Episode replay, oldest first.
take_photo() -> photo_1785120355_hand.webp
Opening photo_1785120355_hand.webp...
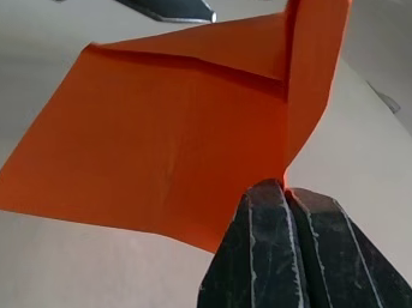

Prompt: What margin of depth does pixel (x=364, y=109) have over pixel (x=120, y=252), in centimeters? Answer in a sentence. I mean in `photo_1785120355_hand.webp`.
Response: The distance from the camera to pixel (x=364, y=109) exceeds that to pixel (x=120, y=252) by 12.9 centimeters.

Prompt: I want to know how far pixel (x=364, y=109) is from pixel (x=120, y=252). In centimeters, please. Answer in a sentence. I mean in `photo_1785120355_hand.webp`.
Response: The 3D distance between pixel (x=364, y=109) and pixel (x=120, y=252) comes to 19.4 centimeters.

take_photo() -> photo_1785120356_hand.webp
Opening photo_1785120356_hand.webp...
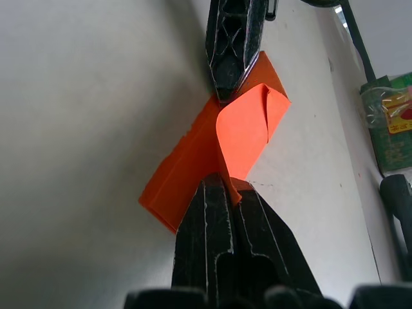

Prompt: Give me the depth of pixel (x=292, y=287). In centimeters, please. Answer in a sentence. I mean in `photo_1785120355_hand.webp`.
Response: Pixel (x=292, y=287) has a depth from the camera of 6.2 centimeters.

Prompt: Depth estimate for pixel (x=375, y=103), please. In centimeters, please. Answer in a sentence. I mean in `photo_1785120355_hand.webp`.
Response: The distance from the camera to pixel (x=375, y=103) comes out to 30.4 centimeters.

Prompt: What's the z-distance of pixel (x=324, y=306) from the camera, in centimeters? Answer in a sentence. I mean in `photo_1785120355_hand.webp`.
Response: Pixel (x=324, y=306) appears at a camera distance of 6.0 centimeters.

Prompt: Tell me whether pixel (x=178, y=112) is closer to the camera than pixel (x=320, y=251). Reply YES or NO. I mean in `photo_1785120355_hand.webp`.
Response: NO

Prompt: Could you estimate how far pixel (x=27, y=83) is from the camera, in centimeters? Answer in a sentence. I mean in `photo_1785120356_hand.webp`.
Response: The z-distance from the camera to pixel (x=27, y=83) is 6.9 centimeters.

